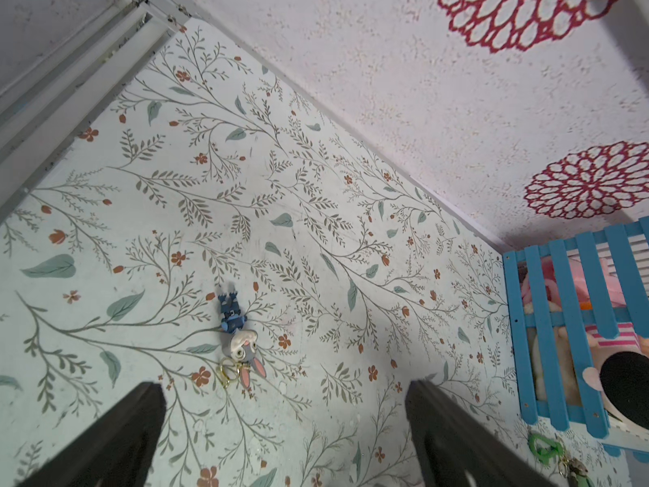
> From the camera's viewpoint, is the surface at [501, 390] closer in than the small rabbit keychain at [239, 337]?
no
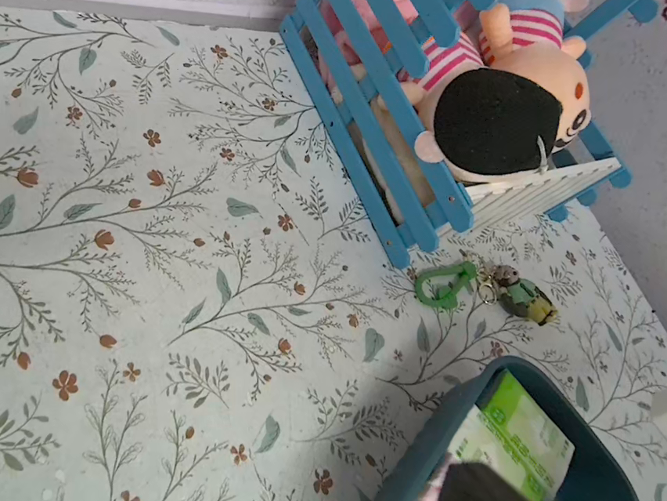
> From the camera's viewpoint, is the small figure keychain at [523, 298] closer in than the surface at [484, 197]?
no
